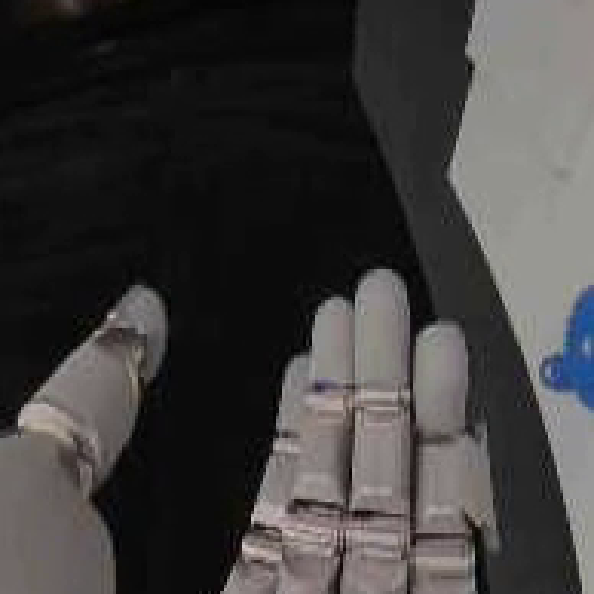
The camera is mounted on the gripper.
The point at (365, 176) and the point at (353, 93): which is further from the camera? the point at (353, 93)
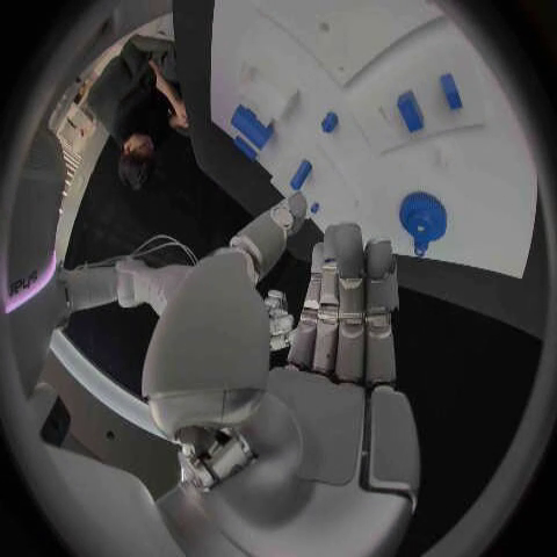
The point at (402, 281) and the point at (347, 188): which is further from the camera? the point at (402, 281)
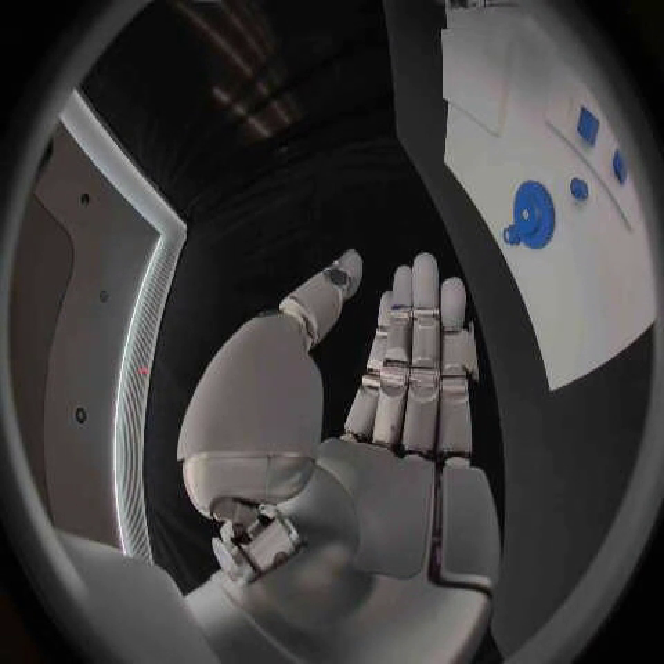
The point at (260, 242) and the point at (482, 269): which is further from the camera? the point at (260, 242)
